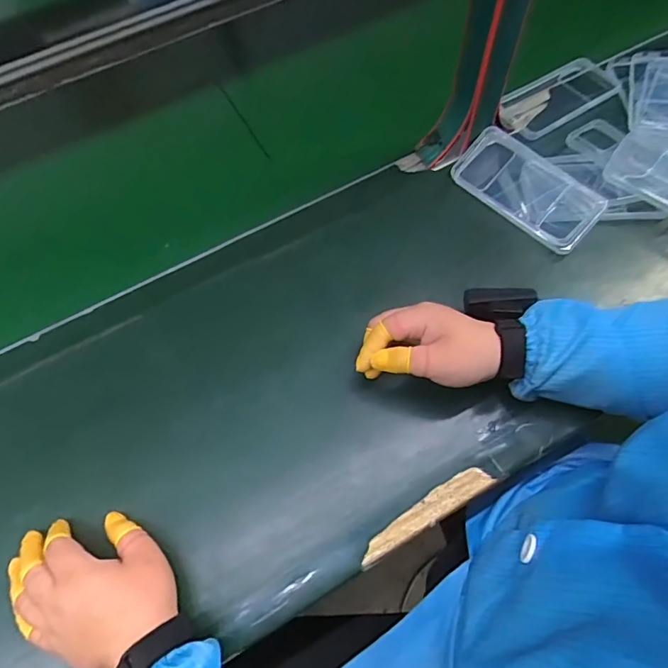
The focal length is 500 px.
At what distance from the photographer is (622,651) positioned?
21.7 cm

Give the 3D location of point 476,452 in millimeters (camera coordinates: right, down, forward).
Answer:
(143, 119, 502)

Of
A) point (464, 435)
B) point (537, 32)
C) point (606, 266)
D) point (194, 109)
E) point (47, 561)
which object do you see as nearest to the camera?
point (47, 561)

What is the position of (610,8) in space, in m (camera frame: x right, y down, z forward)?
(0.501, -0.590, 0.902)

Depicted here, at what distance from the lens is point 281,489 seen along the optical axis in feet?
1.636

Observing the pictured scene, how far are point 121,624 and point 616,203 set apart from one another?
2.246 ft

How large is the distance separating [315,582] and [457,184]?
49.4cm

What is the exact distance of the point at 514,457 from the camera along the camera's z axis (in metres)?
0.500

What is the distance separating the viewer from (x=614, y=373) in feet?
1.507

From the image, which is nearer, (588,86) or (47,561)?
(47,561)

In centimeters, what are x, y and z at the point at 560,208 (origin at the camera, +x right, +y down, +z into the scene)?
(28.1, -15.5, 61.8)

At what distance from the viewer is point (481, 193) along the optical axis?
63.7 centimetres

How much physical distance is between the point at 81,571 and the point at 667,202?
29.24 inches

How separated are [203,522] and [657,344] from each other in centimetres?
45.8

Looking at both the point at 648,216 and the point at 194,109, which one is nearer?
the point at 648,216

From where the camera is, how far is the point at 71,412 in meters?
0.525

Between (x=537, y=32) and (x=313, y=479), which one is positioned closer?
(x=313, y=479)

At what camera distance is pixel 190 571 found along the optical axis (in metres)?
0.466

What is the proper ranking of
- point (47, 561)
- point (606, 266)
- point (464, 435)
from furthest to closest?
point (606, 266), point (464, 435), point (47, 561)

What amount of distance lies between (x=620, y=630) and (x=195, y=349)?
0.451m

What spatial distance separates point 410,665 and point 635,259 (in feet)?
1.748

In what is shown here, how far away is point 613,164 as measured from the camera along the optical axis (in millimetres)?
620

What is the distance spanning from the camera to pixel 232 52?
1236 mm
